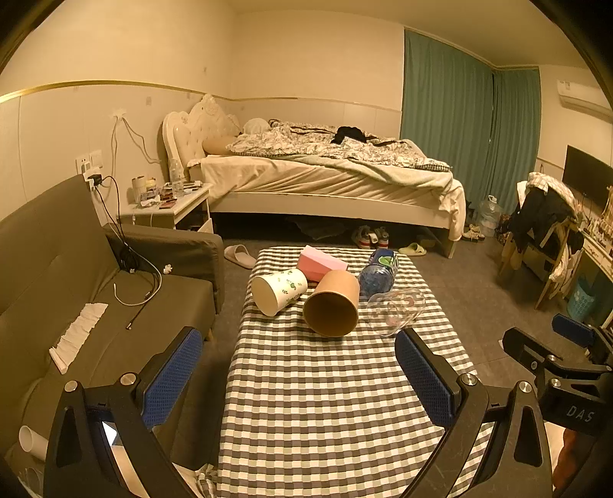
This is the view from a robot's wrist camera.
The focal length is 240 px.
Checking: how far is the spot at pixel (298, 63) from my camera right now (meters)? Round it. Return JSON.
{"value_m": 2.0}
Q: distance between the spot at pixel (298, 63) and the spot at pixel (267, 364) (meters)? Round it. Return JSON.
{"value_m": 3.0}
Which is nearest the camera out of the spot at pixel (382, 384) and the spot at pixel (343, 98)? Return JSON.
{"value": "spot at pixel (382, 384)"}
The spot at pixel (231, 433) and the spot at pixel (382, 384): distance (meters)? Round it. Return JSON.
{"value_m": 0.2}
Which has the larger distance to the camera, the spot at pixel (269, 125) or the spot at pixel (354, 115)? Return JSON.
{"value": "spot at pixel (354, 115)"}
